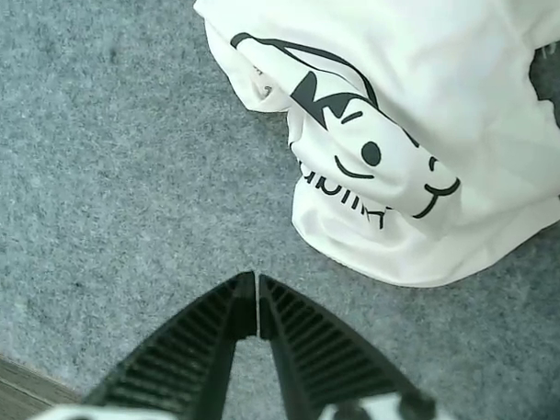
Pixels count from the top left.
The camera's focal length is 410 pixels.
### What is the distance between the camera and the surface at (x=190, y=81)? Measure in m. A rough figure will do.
0.26 m

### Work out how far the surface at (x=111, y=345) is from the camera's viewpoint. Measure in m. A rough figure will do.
0.29 m

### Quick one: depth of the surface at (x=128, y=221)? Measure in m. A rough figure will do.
0.28 m

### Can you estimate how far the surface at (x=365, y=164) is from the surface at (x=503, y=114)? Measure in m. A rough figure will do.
0.07 m

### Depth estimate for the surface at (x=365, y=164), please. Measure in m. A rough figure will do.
0.17 m

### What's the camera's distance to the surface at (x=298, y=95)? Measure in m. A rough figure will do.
0.18 m

